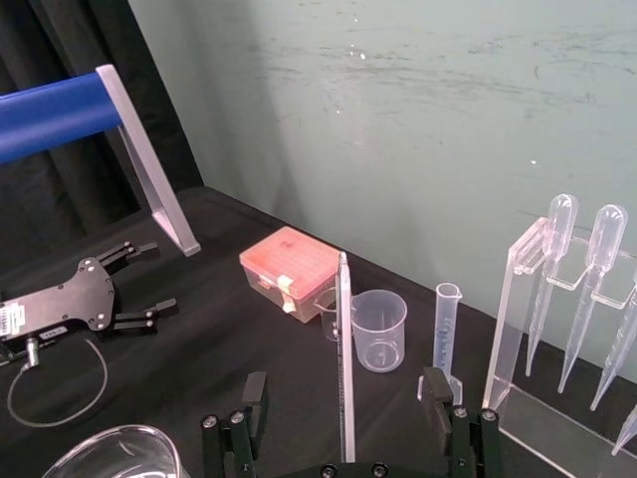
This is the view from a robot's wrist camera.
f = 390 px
<question>If you measured from the camera, how much farther would pixel column 520, row 17 be than pixel column 370, row 352?</question>
<answer>118 millimeters</answer>
<question>If you measured from the camera, how much farther would pixel column 543, row 31 be than pixel column 538, row 404?</question>
<answer>147 millimeters</answer>
<question>If you measured from the camera, how much farther would pixel column 441, row 189 be than pixel column 502, row 350?</question>
<answer>443 millimeters</answer>
<question>Find the depth of pixel column 612, row 190.</question>
<answer>522 millimeters</answer>
